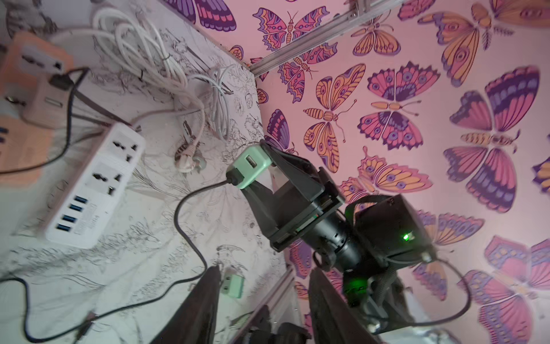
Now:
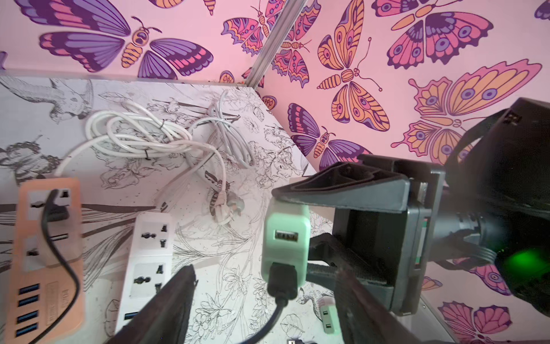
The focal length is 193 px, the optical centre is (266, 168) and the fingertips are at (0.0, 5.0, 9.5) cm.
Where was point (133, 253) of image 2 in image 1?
[101, 152]
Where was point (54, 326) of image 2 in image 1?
[12, 174]
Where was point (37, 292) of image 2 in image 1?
[4, 136]
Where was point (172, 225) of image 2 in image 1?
[141, 148]
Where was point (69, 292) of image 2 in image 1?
[35, 152]
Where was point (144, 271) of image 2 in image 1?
[104, 171]
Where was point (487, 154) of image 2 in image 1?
[371, 212]
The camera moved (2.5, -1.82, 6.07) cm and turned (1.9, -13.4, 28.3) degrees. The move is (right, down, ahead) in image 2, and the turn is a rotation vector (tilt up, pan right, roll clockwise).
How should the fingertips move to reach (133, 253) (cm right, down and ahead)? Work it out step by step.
Same point in image 1: (101, 152)
Lens distortion: small
Without the rotation = (101, 152) rotated by (-1.9, 13.4, -28.3) degrees = (177, 219)
Parallax in x = 177 − 133 = 44 px
Pixels from centre = 177 − 266 = -89 px
Depth = (focal length × move right − pixels from centre × move ahead) / parallax = (193 × 2.5 − (-89) × 6.07) / 44 = (482.5 − (-540.23)) / 44 = 1022.73 / 44 = 23.2 cm
Right of the camera ≈ -15.8 cm
Down from the camera ≈ 9.5 cm
From the fingertips = (right, down, depth) − fingertips = (-15.8, 9.5, 23.2) − (0.0, 5.0, 9.5) = (-15.8, 4.5, 13.7) cm
Would the fingertips close on that exact spot? no
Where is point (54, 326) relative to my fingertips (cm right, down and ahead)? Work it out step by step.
Same point in image 1: (12, 174)
Lens distortion: small
Without the rotation = (12, 174) rotated by (-1.9, 13.4, -28.3) degrees = (130, 264)
Parallax in x = 130 − 54 = 76 px
Pixels from centre = 130 − 266 = -136 px
Depth = (focal length × move right − pixels from centre × move ahead) / parallax = (193 × 2.5 − (-136) × 6.07) / 76 = (482.5 − (-825.52)) / 76 = 1308.02 / 76 = 17.2 cm
Right of the camera ≈ -18.8 cm
Down from the camera ≈ 13.3 cm
From the fingertips = (right, down, depth) − fingertips = (-18.8, 13.3, 17.2) − (0.0, 5.0, 9.5) = (-18.8, 8.3, 7.7) cm
Would the fingertips close on that exact spot? no
